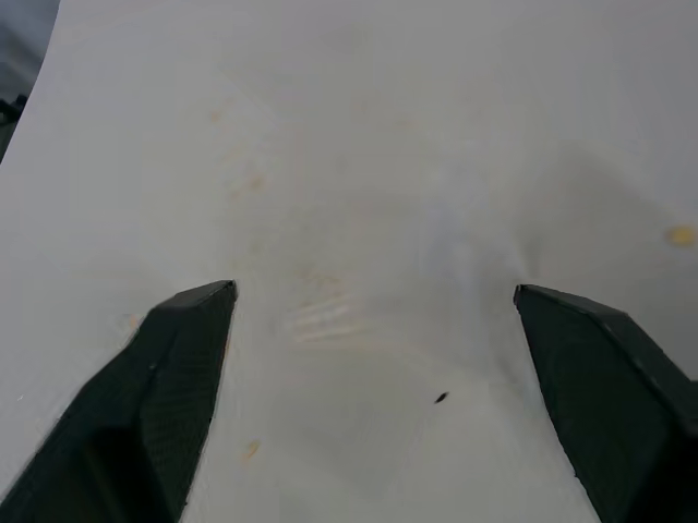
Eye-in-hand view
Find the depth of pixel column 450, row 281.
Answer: 0.132 m
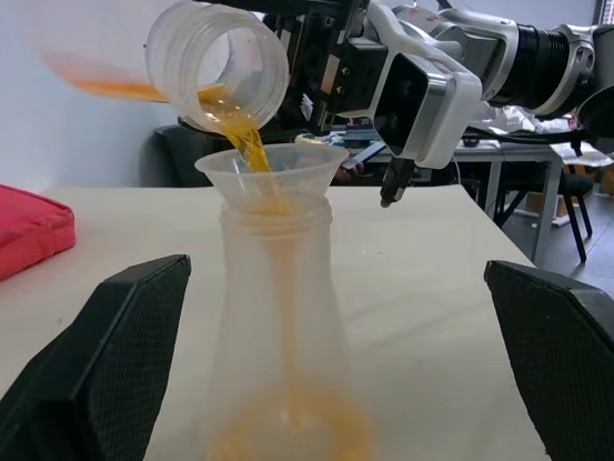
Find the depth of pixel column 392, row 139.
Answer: 0.215 m
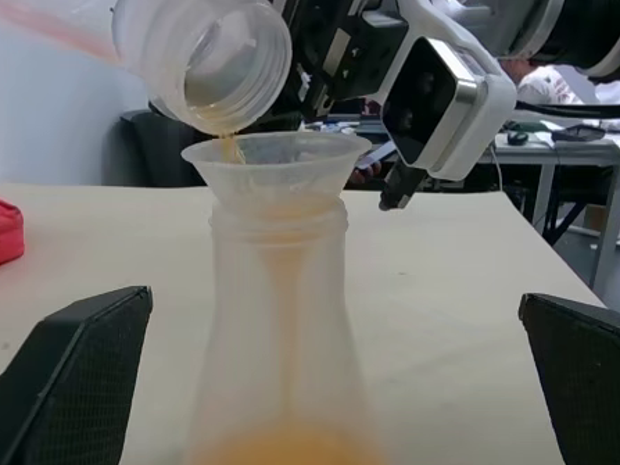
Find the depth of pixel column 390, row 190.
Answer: 0.247 m
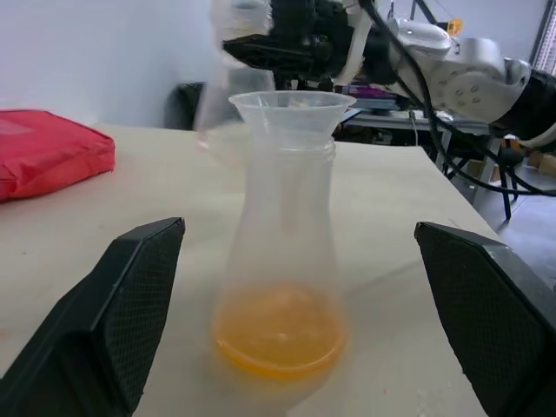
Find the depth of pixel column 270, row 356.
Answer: 0.202 m
